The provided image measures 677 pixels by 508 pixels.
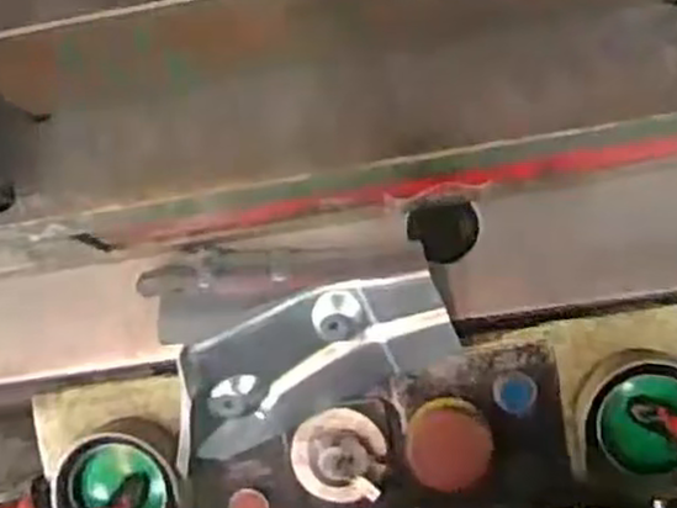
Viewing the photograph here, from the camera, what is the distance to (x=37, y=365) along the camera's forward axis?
675 millimetres

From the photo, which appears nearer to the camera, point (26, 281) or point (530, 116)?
point (530, 116)

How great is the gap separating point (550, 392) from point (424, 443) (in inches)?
3.75

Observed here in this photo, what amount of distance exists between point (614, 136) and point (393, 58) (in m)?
0.129

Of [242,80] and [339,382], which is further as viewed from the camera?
[339,382]

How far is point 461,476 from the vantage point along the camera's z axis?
0.617 metres

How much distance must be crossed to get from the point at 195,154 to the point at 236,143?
26mm

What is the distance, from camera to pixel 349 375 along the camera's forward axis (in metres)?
0.674

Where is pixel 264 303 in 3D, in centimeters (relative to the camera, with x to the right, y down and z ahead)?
(-4.9, 3.4, 60.7)

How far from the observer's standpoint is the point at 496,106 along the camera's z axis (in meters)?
0.507

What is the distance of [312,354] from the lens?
62.5cm

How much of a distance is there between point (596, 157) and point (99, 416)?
0.396 m

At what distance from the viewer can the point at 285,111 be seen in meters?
0.518

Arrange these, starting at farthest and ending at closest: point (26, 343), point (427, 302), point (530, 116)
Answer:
point (26, 343) → point (427, 302) → point (530, 116)

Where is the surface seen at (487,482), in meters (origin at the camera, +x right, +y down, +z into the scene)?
(0.106, 0.163, 0.642)

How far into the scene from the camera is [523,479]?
63.6 cm

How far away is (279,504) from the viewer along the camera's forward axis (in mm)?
653

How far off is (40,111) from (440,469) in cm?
34.3

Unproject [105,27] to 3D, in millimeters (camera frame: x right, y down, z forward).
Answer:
(-132, -128, 528)

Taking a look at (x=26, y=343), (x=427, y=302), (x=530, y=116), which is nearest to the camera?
(x=530, y=116)

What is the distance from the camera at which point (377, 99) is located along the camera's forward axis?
0.508 m

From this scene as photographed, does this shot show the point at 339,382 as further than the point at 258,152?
Yes

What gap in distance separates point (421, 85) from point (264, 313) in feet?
0.613
